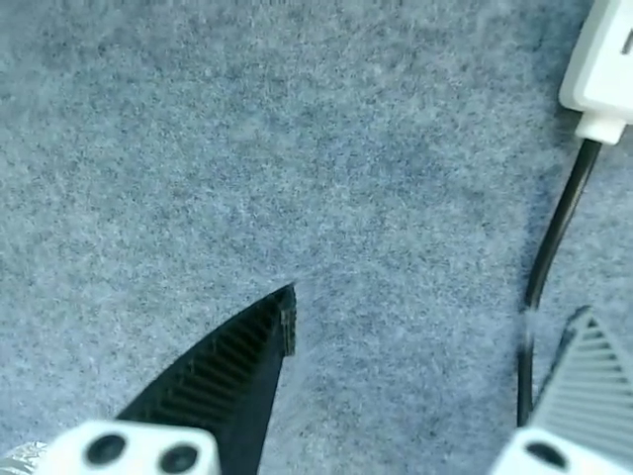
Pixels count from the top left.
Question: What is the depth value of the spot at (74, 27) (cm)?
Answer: approx. 17.6 cm

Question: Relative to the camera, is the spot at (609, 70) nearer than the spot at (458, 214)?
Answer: yep

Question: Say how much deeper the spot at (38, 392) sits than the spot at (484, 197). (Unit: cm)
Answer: approx. 6.0 cm

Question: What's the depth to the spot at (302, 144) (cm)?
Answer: approx. 17.2 cm

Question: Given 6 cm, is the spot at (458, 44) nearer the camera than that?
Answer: nope

